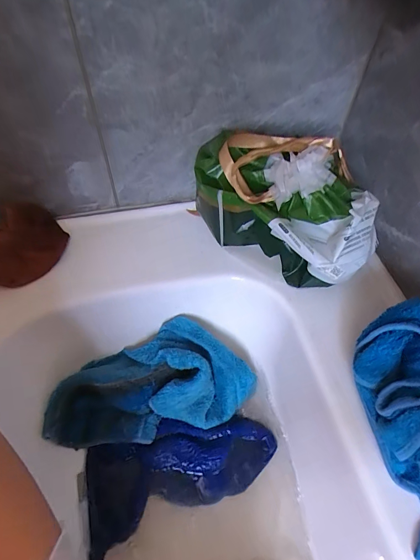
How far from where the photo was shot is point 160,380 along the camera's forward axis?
37.3 cm

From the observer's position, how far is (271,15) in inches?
11.69

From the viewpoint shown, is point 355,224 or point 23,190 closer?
point 355,224

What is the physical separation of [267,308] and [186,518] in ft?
0.747

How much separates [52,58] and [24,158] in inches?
3.91

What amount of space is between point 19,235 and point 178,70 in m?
0.231

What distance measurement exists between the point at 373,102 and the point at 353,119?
1.14 inches

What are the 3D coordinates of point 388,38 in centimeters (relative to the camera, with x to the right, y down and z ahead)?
(16.7, -22.6, 31.9)

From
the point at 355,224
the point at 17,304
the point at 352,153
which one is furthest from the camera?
the point at 352,153

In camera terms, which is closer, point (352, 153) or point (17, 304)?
point (17, 304)

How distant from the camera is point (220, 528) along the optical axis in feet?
1.111

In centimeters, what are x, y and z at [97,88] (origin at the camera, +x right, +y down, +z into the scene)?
(-10.9, -18.6, 33.1)

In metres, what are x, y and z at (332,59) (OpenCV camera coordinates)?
(0.122, -0.219, 0.338)

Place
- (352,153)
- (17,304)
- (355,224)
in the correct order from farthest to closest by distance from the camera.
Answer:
(352,153) → (17,304) → (355,224)

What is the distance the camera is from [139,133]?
0.351 metres

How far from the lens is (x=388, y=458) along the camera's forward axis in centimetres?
26.5

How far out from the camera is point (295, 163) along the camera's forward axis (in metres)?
0.321

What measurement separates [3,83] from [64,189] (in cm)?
11.8

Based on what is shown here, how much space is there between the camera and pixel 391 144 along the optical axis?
1.106ft

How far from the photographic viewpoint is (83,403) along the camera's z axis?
1.181 ft

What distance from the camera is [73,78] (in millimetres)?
355

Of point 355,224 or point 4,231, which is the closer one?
point 355,224

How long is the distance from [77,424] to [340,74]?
455 millimetres
